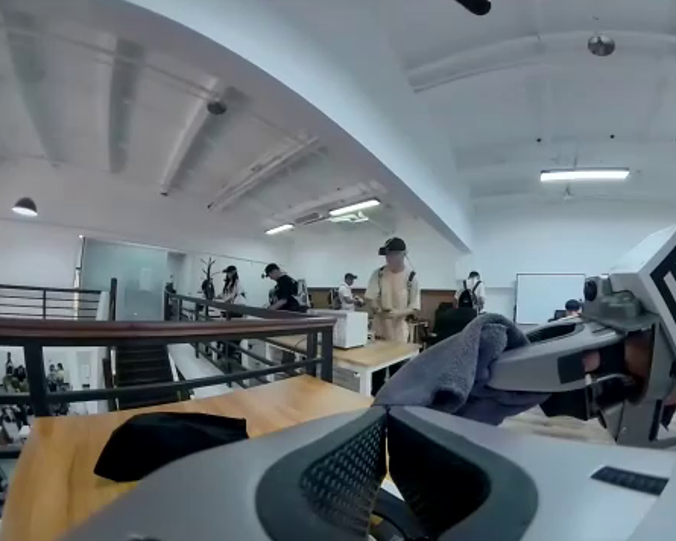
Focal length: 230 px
Tell me whether the spot at pixel (262, 189) is closer to the camera than the spot at pixel (550, 332). Return a boolean.
false
Distance between the spot at pixel (230, 225) and the spot at pixel (259, 125) please
Roughly is fine. Reply in plain English.
Around 339 cm.
Checking: how far is the spot at pixel (506, 286) from the spot at pixel (192, 148)? Roughly is fine. Reply in plain English.
Close to 622 cm.
What's farther from the viewpoint: the spot at pixel (259, 125) or the spot at pixel (192, 148)? Reply in plain English.
It would be the spot at pixel (192, 148).
Please identify which of the spot at pixel (230, 225) and the spot at pixel (506, 286) is nearest the camera. Reply in plain English.
Closer: the spot at pixel (506, 286)
In three-dimensional space, how far apart are the spot at pixel (550, 332) and the spot at pixel (262, 189)? Roughly is fine. Reply in plain English.
Somewhere around 558 cm.
